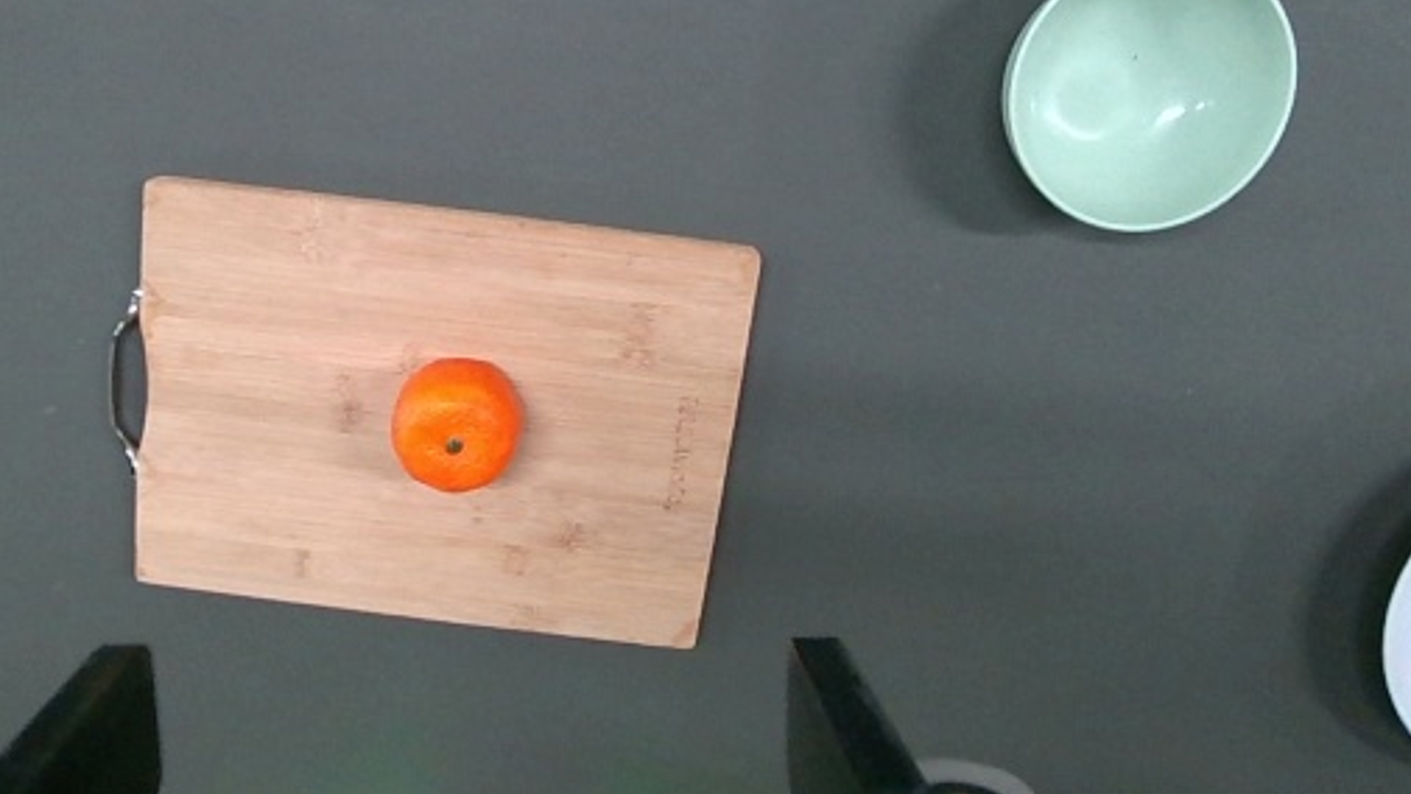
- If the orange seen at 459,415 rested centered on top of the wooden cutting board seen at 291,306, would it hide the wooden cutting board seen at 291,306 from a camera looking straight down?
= no
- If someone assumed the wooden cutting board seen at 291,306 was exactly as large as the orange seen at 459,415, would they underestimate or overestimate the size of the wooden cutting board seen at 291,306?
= underestimate
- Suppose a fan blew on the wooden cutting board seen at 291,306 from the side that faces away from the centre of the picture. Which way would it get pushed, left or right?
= right
